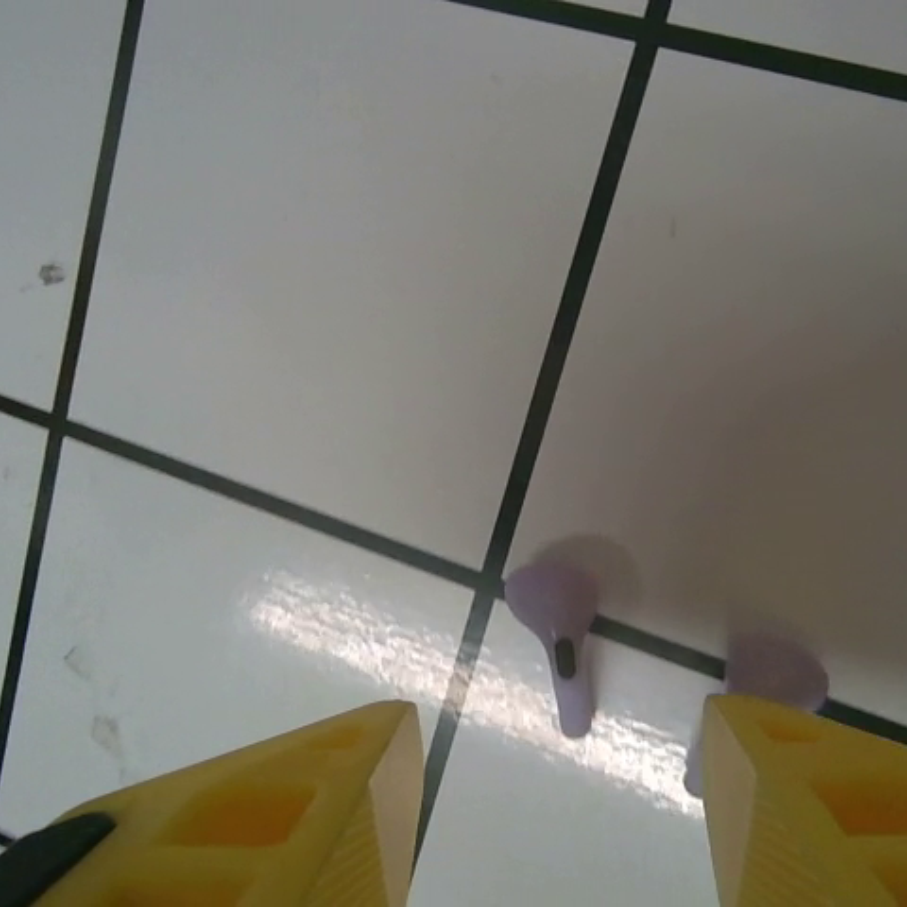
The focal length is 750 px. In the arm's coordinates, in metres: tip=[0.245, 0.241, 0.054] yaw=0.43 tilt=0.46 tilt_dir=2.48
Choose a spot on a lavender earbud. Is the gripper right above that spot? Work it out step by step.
Lavender earbud: pixel (562, 647)
Spot straight below the gripper: (612, 637)
Error right in the picture ≈ -0.006 m
Error up in the picture ≈ 0.002 m
Picture right, in the arm's axes = (cos(yaw), sin(yaw)) = (cos(0.43), sin(0.43)) = (0.909, 0.417)
Picture up, in the arm's axes = (-sin(yaw), cos(yaw)) = (-0.417, 0.909)
Move = error right · picture right + error up · picture up = -0.006 · (0.909, 0.417) + 0.002 · (-0.417, 0.909) = (-0.006, -0.001) m
Goal = tip + move = (0.245, 0.241) + (-0.006, -0.001) = (0.239, 0.240) m
Length of the move = √((-0.006)² + (-0.001)²) = 0.006 m
Lined up (within 0.02 m)? 0.006 < 0.02, so yes
